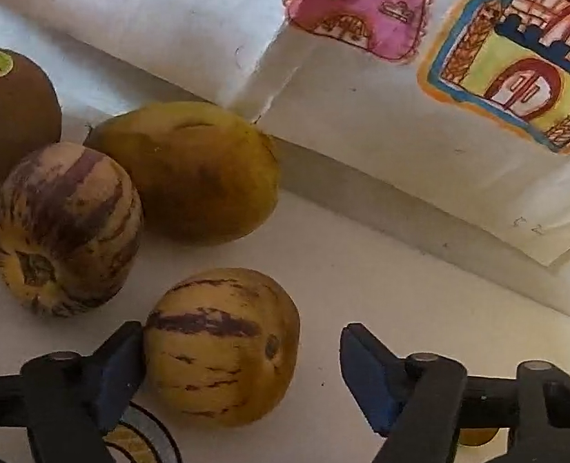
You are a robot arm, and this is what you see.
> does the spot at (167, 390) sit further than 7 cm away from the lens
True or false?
true
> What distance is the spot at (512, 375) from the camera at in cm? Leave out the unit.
23.6
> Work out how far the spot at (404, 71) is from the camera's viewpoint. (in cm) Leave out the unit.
17.9
